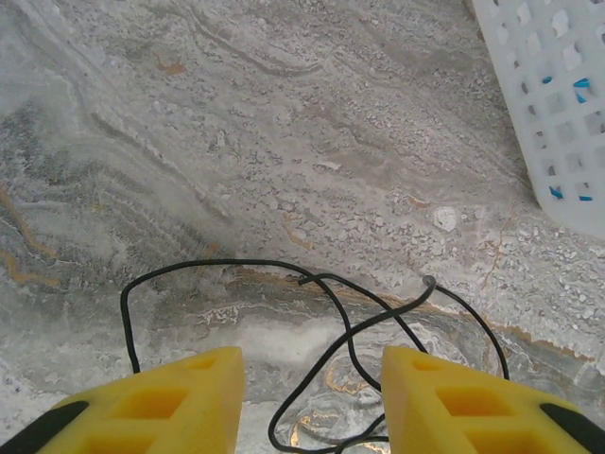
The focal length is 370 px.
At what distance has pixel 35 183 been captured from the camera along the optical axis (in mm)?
121

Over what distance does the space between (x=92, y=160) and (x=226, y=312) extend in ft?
0.228

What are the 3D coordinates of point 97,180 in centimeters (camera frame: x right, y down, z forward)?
(-7.1, -1.6, 12.5)

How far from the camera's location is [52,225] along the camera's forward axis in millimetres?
122

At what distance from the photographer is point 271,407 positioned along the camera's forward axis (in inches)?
5.28

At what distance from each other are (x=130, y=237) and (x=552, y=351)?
17.9 cm

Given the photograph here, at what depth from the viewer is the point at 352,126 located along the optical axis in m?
0.145

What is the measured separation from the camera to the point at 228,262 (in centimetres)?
13.3

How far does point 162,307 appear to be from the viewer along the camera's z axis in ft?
0.419

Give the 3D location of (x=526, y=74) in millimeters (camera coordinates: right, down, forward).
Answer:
(79, -55, 132)

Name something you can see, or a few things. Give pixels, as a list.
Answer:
- thin black cable (333,352)

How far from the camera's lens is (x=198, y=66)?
13.4 cm

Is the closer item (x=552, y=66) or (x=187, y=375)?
(x=187, y=375)

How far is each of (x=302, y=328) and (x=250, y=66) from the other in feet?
0.326

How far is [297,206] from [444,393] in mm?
86

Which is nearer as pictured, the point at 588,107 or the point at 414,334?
the point at 588,107

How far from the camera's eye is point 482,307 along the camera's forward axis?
0.154m
